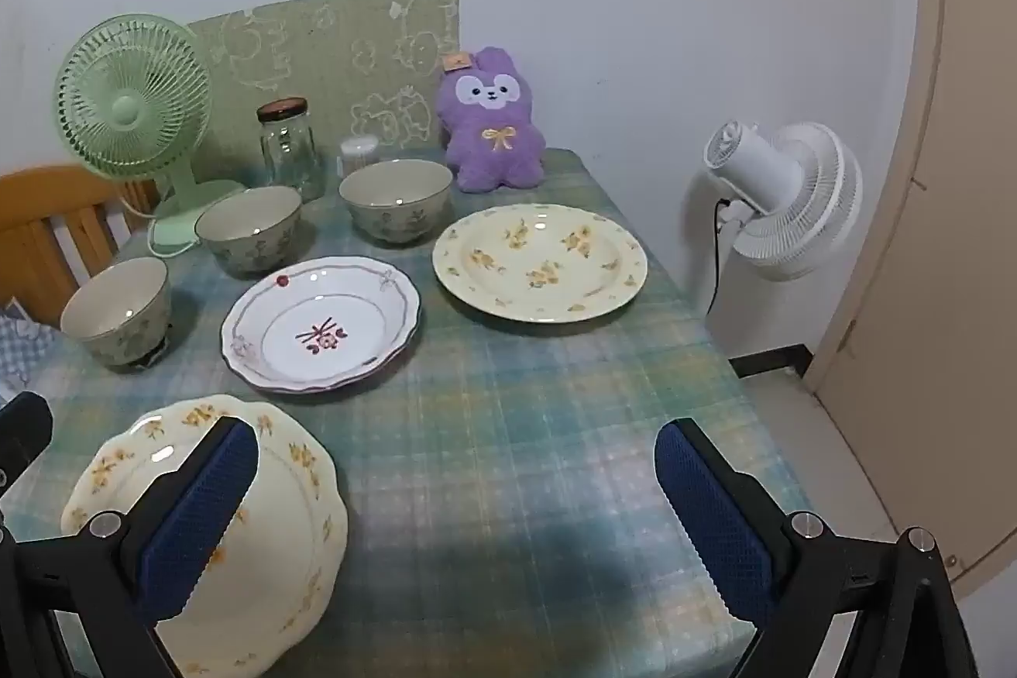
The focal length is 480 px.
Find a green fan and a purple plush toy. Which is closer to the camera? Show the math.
Green fan: at (134, 84), depth ~ 41.9 cm
Purple plush toy: at (496, 146), depth ~ 61.2 cm
Depths: 41.9 < 61.2
Closer: green fan
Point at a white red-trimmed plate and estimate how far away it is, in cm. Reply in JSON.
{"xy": [319, 325], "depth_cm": 42.3}
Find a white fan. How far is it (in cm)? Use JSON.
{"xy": [797, 185], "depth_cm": 60.9}
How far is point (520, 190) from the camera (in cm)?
64.0
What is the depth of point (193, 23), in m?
0.581
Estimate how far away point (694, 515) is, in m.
0.081
